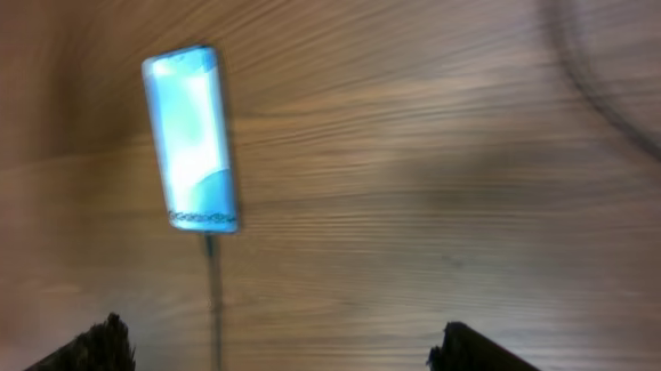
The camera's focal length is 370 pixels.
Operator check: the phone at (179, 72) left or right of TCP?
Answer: Pretty sure it's left.
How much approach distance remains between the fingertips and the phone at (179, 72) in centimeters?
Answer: Estimated 26.1 cm.
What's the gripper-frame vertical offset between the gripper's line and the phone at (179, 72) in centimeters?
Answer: Around 4.2 cm up, I think.
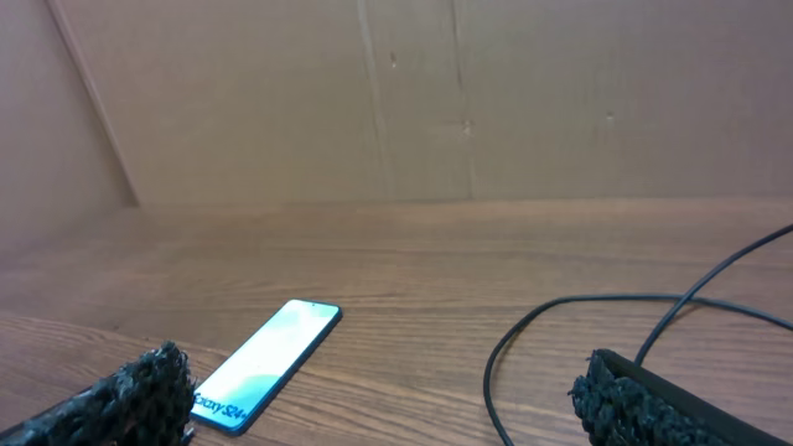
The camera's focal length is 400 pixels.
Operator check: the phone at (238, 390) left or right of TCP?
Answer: Pretty sure it's left.
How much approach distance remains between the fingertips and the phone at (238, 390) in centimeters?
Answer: Estimated 18.2 cm.
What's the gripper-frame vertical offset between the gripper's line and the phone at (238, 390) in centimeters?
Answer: Around 20.8 cm down, I think.
